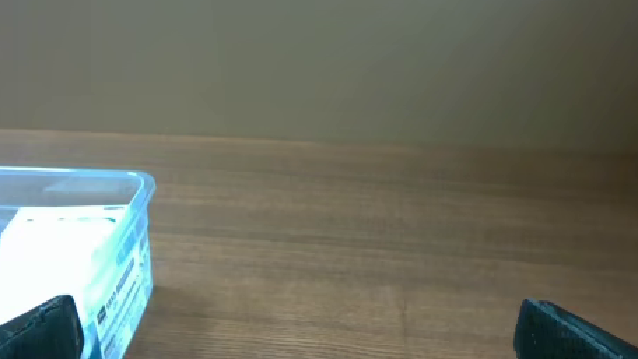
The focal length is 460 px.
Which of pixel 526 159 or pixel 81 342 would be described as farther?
pixel 526 159

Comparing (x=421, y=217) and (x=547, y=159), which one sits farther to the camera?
(x=547, y=159)

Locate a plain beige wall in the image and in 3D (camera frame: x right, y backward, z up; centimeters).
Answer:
[315,17], at (-0.4, -55.1, 20.1)

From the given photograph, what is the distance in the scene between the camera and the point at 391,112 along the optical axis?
24.16 inches

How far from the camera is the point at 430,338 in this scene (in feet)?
1.103

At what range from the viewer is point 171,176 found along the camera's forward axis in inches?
20.77

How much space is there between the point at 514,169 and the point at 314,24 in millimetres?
313

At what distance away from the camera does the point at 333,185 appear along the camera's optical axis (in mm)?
528

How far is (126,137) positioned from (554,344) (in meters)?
0.620

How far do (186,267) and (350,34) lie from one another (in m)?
0.345

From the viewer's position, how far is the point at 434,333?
34.0 cm

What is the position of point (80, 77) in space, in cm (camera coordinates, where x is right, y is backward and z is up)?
(-31.8, -58.9, 13.6)

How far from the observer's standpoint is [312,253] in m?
0.416

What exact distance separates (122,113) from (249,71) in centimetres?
19.0

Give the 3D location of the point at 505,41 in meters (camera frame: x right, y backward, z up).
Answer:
(0.236, -0.566, 0.175)

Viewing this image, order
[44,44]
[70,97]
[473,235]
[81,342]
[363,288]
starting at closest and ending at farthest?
1. [81,342]
2. [363,288]
3. [473,235]
4. [44,44]
5. [70,97]

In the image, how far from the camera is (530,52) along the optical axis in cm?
57.3

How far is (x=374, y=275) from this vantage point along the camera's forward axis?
39.3 centimetres
